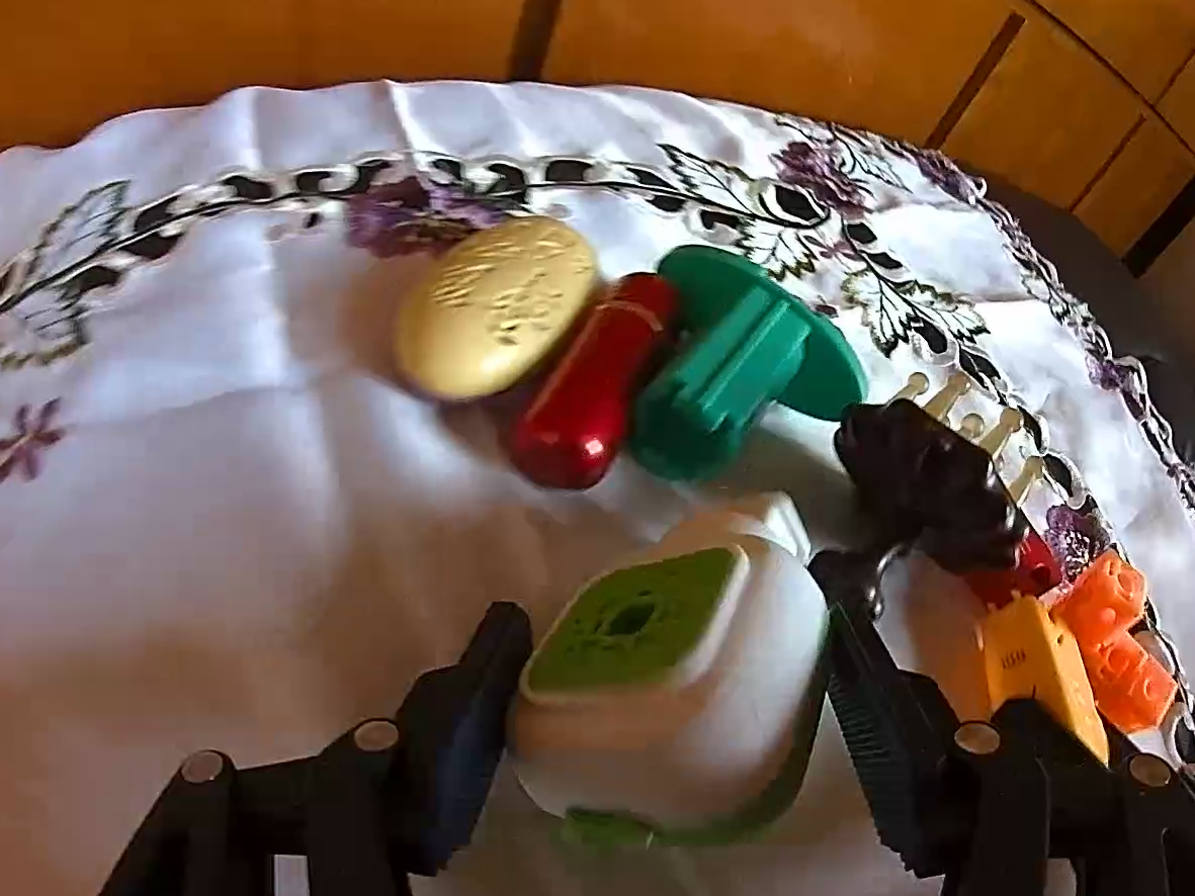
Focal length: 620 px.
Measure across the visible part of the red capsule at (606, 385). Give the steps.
True size ≈ 2.1 cm
Endpoints: (563, 357), (631, 402)
Size in pixels = sqrt((631 - 563)^2 + (402 - 357)^2) = 82 px
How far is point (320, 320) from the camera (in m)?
0.152
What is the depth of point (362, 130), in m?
0.205
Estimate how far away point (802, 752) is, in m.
0.089
